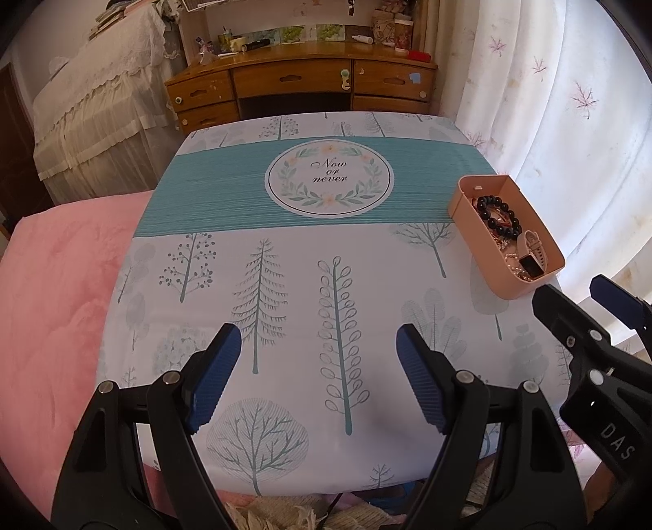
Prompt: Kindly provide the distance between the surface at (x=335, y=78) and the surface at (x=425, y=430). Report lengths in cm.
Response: 109.9 centimetres

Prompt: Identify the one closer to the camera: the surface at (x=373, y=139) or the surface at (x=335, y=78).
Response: The surface at (x=373, y=139)

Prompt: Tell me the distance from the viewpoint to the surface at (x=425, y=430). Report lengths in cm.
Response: 17.4 centimetres

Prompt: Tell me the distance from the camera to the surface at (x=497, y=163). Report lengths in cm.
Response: 53.5 centimetres

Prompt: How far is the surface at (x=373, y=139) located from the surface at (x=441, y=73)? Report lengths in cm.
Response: 75.7 centimetres

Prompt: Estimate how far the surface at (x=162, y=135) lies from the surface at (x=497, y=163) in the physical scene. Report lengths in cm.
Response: 143.6 centimetres

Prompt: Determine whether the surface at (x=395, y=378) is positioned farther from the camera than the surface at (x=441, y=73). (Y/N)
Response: N

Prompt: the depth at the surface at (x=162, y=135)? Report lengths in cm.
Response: 100.3 centimetres

